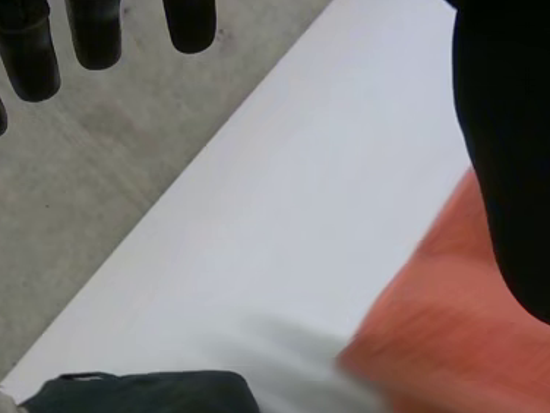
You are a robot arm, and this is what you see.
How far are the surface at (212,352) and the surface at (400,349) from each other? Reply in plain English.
Close to 13.3 cm.
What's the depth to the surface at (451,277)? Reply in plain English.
Estimated at 27.7 cm.
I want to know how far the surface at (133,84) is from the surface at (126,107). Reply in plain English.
approx 2.8 cm
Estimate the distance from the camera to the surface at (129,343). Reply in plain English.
Around 43.6 cm.
